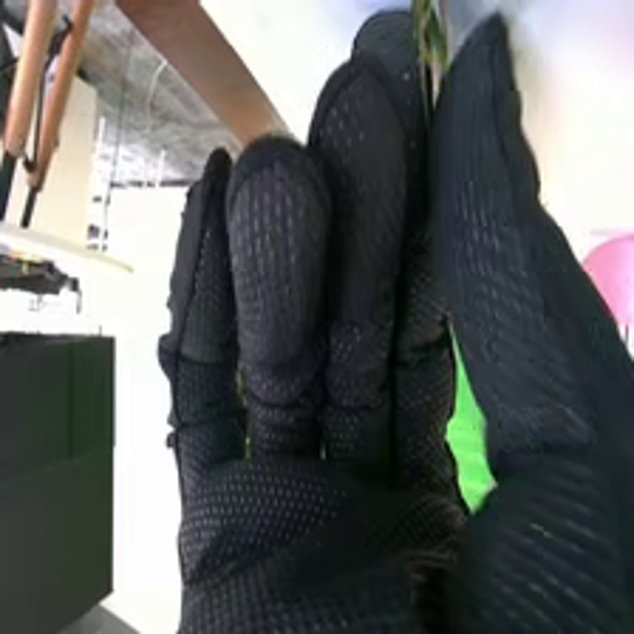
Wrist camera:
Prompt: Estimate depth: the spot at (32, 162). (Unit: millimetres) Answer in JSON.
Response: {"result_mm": 694}

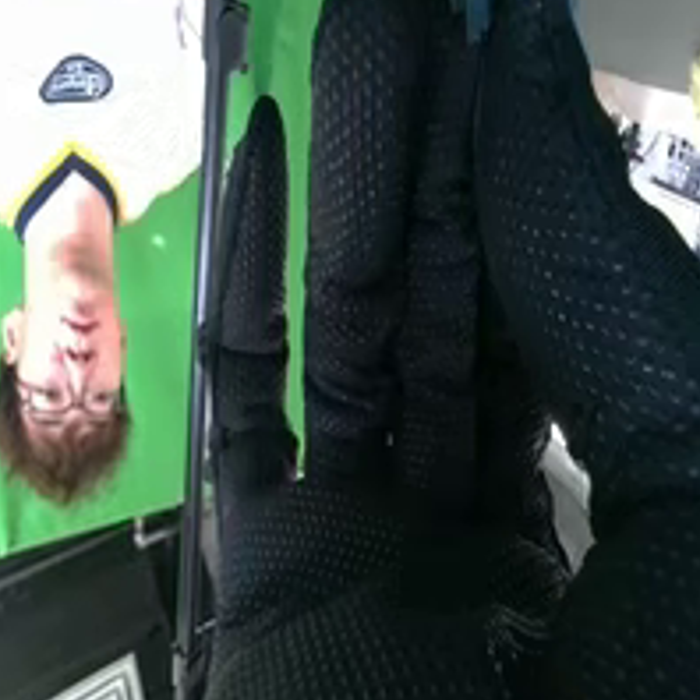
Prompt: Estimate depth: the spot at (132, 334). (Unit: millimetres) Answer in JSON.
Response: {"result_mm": 1297}

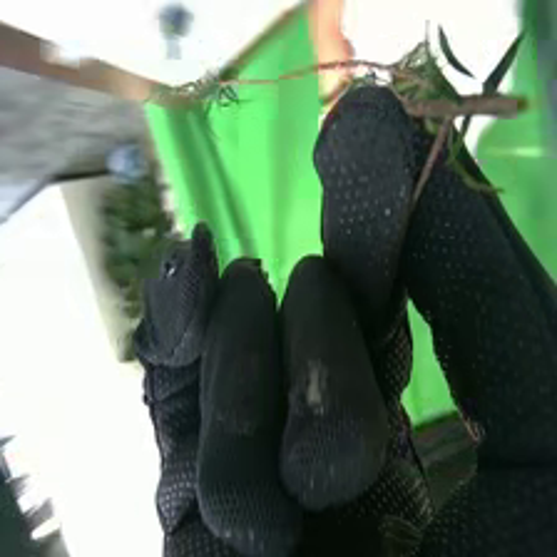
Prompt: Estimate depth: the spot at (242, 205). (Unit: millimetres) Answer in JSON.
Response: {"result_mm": 1420}

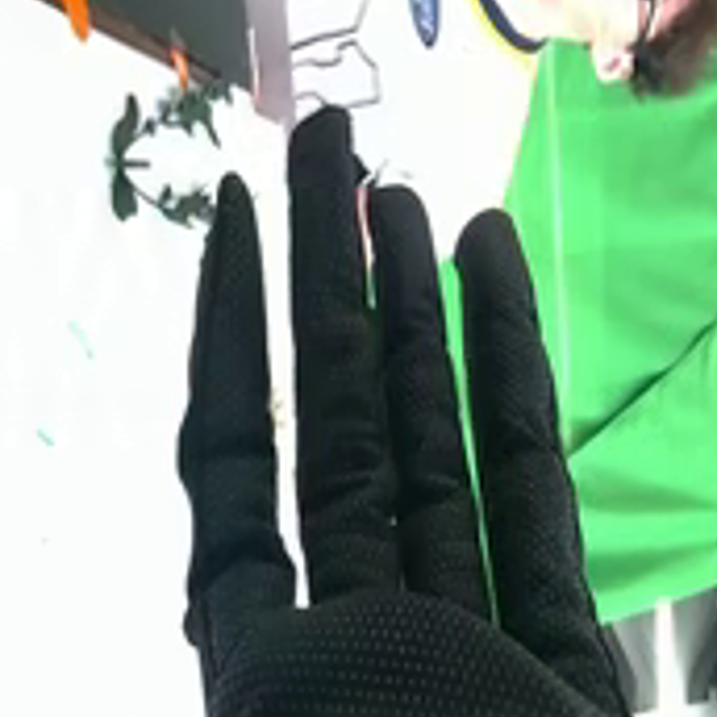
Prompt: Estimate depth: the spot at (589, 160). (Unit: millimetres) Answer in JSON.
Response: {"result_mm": 1325}

